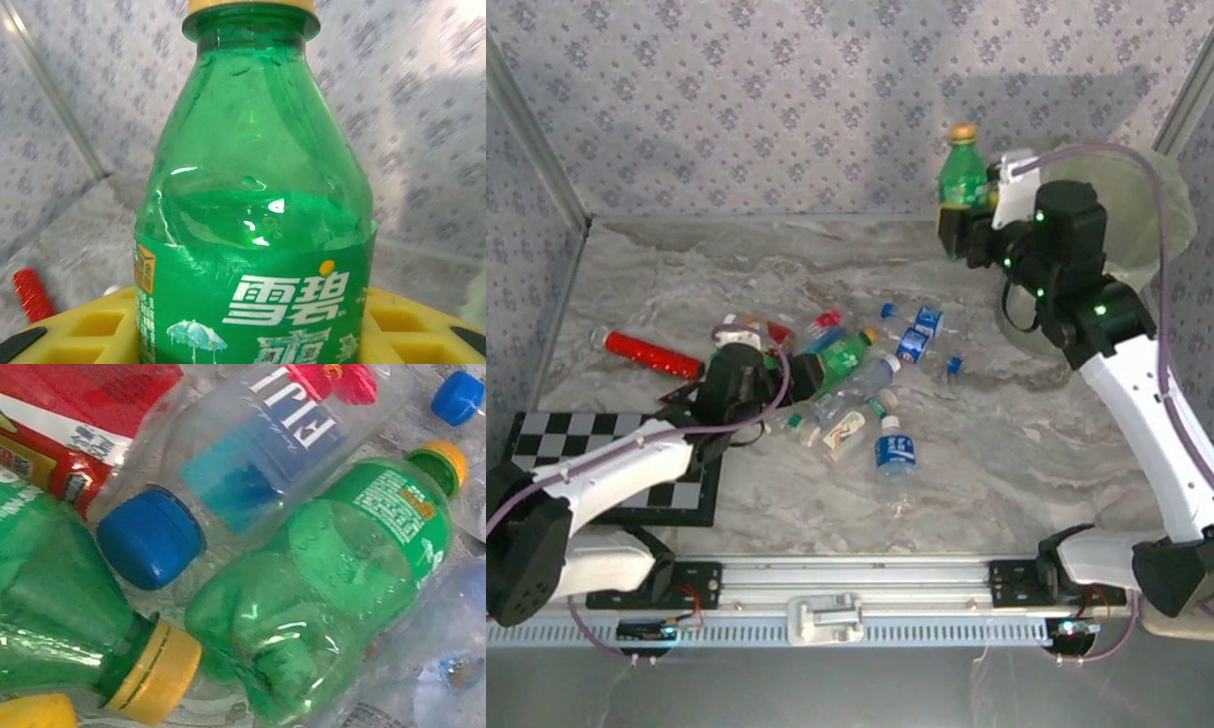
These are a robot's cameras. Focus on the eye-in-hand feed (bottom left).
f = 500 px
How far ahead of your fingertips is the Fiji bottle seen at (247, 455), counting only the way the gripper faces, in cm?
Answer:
10.0 centimetres
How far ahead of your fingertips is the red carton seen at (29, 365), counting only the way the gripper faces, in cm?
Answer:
7.8 centimetres
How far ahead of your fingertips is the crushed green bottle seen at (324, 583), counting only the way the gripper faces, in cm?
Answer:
7.7 centimetres
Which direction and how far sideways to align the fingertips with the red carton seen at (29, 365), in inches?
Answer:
3.3 inches to the left
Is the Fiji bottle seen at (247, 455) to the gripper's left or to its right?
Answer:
Left
